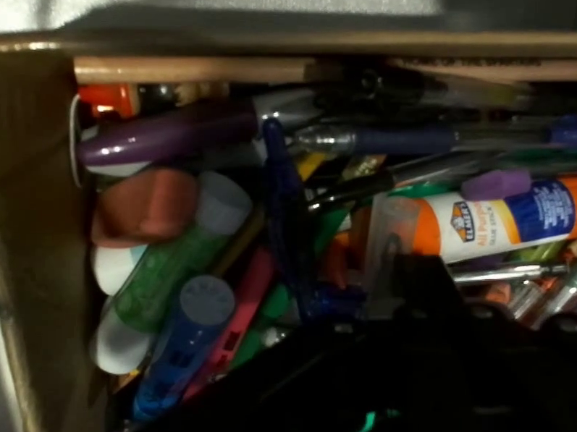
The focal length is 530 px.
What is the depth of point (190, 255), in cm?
16.2
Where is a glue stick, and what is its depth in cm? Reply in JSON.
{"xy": [466, 229], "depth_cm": 19.2}
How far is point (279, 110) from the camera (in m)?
0.156
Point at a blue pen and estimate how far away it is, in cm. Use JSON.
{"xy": [202, 311], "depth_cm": 15.1}
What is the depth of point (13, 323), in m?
0.122
